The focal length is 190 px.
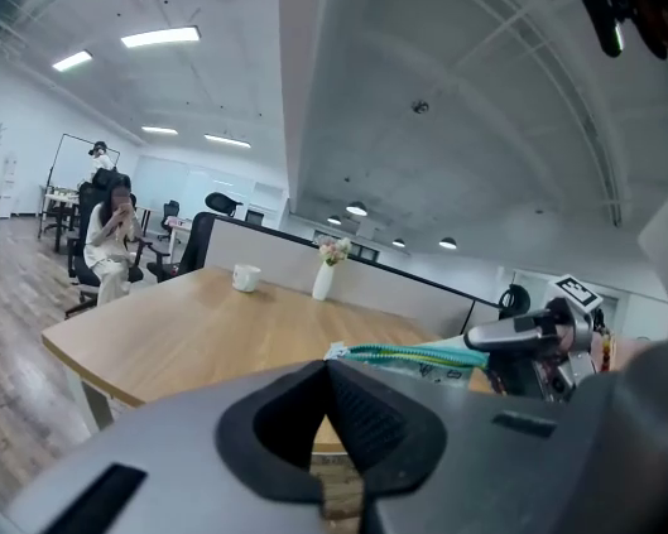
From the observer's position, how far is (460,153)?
284.6 cm

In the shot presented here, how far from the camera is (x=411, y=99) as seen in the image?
83.65 inches

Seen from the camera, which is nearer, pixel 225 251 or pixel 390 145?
pixel 225 251

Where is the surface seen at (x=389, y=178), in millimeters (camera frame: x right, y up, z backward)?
(1411, 2224, -4490)

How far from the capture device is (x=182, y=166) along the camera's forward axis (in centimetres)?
392.1

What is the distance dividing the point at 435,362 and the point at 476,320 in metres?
1.55

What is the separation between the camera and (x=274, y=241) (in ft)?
2.88

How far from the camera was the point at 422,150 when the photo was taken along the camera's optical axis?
3191mm

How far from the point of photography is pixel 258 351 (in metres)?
0.34

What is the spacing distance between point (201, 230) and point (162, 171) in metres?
5.28

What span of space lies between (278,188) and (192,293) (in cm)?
486.9

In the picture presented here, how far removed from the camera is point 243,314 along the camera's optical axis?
0.47 meters

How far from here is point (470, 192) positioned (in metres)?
3.82

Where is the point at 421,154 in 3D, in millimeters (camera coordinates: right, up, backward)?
(1744, 2224, -3313)

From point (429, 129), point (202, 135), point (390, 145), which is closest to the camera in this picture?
point (429, 129)

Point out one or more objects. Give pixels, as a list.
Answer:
- pouch (404,355)

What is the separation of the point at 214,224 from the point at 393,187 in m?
4.98

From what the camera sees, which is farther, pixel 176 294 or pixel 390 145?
pixel 390 145
